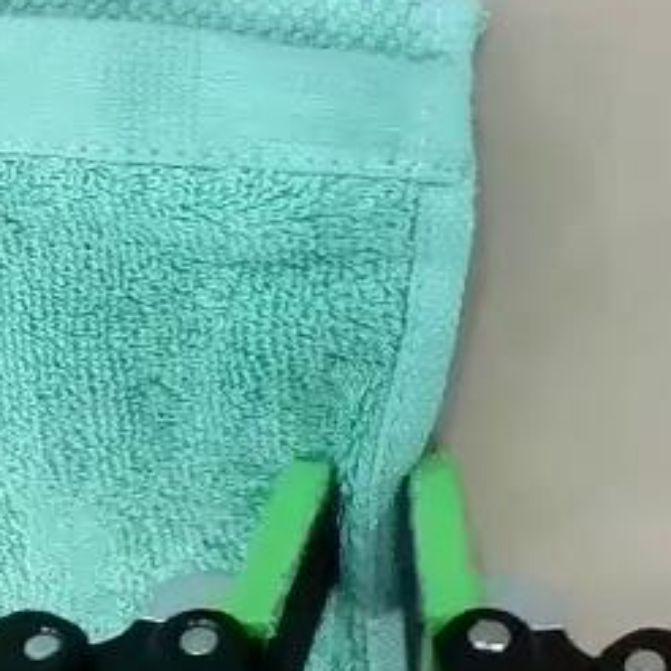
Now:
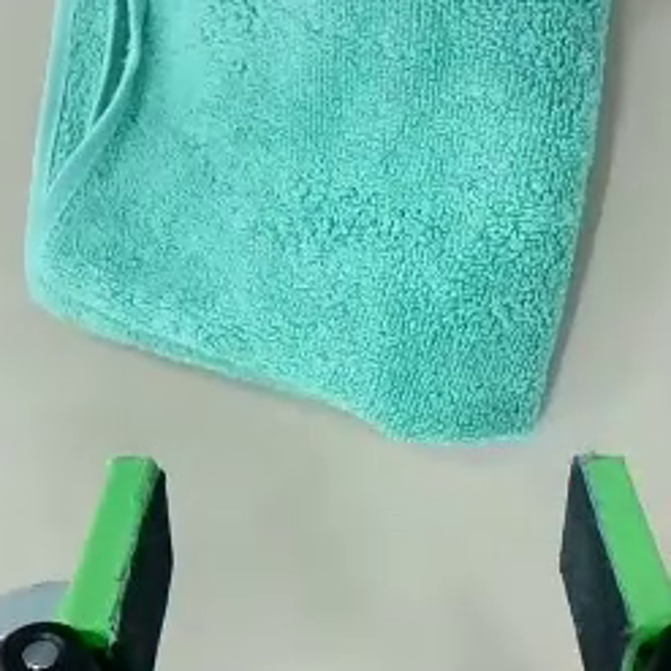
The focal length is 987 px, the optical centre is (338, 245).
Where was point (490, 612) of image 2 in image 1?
out of view
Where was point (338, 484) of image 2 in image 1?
out of view
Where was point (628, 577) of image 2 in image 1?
on the gripper
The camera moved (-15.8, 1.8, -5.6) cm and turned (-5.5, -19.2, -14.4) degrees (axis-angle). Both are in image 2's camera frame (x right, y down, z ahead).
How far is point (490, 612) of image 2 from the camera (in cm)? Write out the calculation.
Match in image 1: out of view, so can't triangulate
Depth ~ 31.2 cm
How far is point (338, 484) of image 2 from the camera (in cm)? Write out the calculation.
Match in image 1: out of view, so can't triangulate
Depth ~ 32.5 cm
